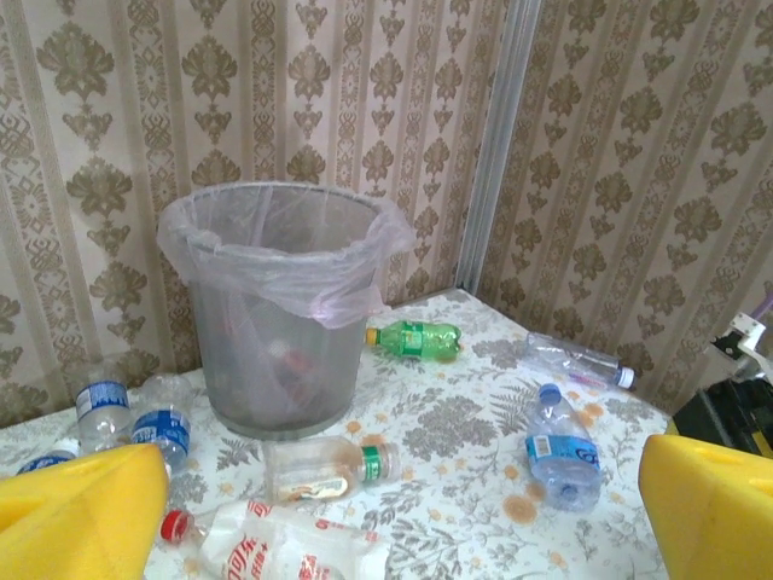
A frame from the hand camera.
**Question:** Tell me whether the green-banded bottle at (326, 467) needs to go down or up in the image to reach the bin at (279, 308). Format: JSON
**Answer:** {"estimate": "up"}

**Question:** Is the green-banded bottle at (326, 467) under 200 mm across? Format: JSON
**Answer:** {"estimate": true}

